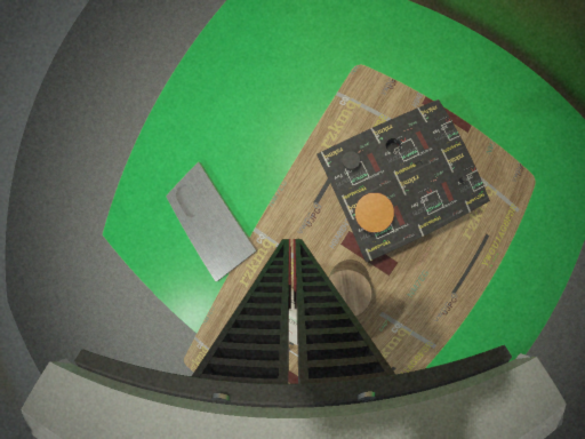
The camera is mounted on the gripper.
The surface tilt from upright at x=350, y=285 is 90 degrees.
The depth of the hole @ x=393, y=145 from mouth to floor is 1.6 cm.
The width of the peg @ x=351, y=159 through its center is 2.1 cm.
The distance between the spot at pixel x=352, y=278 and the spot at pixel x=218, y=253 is 21.7 cm.
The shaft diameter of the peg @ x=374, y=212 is 4.2 cm.
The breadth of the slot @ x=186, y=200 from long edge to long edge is 3.3 cm.
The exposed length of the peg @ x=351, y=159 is 1.1 cm.
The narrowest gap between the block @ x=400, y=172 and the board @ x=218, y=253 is 13.9 cm.
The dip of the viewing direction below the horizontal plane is 75 degrees.
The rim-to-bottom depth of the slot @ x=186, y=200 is 0.6 cm.
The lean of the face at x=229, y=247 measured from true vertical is 90 degrees.
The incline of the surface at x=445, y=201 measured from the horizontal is 0 degrees.
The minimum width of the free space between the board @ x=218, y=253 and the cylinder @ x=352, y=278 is 11.2 cm.
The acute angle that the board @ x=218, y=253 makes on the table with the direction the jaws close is 54 degrees.
